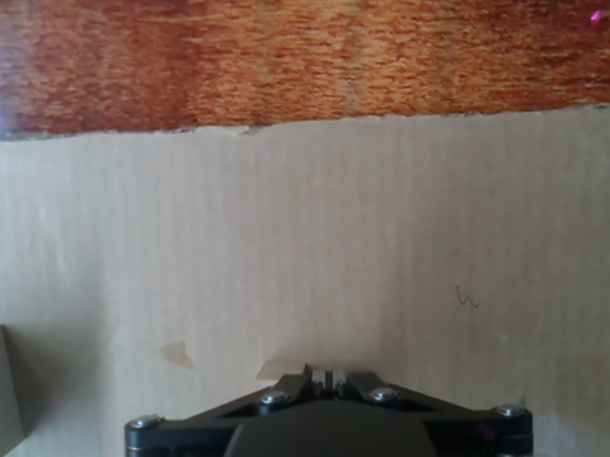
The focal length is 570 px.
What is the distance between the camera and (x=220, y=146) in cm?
26.5

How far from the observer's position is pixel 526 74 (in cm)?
24.4

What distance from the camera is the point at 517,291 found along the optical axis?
252 millimetres

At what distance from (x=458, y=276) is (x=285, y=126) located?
0.339 feet

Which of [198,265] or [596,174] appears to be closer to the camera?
[596,174]

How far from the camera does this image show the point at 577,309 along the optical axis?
250mm

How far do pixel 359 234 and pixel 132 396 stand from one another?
137 millimetres

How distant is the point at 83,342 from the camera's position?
287mm

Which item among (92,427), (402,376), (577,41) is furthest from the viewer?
(92,427)

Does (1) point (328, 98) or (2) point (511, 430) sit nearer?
(2) point (511, 430)

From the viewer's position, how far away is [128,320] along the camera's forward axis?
0.923ft

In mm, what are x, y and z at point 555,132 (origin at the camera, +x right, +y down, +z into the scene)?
(108, -41, 242)

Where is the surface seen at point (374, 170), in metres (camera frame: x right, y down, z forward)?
(0.031, -0.026, 0.255)

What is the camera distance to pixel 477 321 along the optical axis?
257mm

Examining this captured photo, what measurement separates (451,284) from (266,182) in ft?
0.316

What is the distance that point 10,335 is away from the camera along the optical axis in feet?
0.958

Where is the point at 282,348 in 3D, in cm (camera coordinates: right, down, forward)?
(-1.0, 5.7, 27.2)

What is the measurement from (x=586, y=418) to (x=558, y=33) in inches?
6.76

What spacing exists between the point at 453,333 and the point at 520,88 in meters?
0.113

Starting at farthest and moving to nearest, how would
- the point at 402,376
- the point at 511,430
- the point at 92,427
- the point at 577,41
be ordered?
the point at 92,427 → the point at 402,376 → the point at 577,41 → the point at 511,430

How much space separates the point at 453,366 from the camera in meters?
0.261

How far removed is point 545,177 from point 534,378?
0.301 ft
